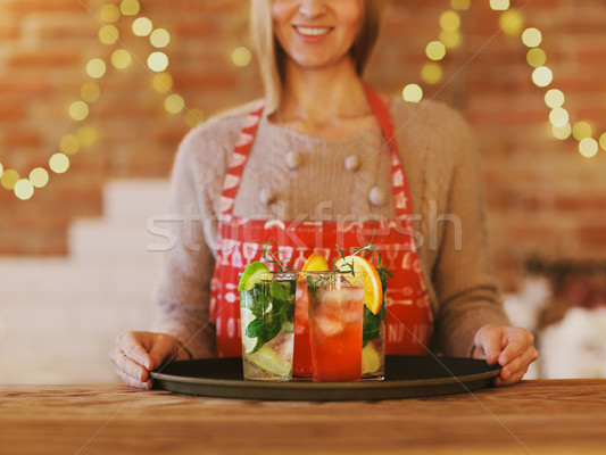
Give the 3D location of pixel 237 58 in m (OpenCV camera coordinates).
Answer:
(-0.24, -0.61, 2.91)

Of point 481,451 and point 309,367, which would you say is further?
point 309,367

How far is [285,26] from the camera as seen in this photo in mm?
1399

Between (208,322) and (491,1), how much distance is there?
191cm

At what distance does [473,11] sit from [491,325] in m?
1.95

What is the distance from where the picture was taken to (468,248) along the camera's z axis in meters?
1.37

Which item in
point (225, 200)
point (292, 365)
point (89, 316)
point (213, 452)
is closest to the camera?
point (213, 452)

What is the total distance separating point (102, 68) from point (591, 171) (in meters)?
1.77

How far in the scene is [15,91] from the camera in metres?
2.95

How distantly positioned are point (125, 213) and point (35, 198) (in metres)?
0.41

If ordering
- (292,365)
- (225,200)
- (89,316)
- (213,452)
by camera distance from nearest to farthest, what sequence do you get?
(213,452), (292,365), (225,200), (89,316)

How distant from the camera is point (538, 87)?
2.79 meters

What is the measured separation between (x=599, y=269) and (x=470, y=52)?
0.86 metres

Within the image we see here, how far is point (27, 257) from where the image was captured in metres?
2.96

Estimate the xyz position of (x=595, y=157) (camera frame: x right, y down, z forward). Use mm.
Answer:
(1005, -241, 2777)

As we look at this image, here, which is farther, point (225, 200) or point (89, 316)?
point (89, 316)

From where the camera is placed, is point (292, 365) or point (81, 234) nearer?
point (292, 365)

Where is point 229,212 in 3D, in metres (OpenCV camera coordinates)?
(-0.13, -0.03, 1.38)

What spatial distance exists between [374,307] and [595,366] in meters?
1.72

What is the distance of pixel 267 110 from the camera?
1471 millimetres

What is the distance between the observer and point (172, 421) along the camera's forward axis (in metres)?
0.73

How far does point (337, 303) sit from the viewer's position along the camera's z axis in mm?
885

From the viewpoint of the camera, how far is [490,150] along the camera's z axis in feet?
9.19
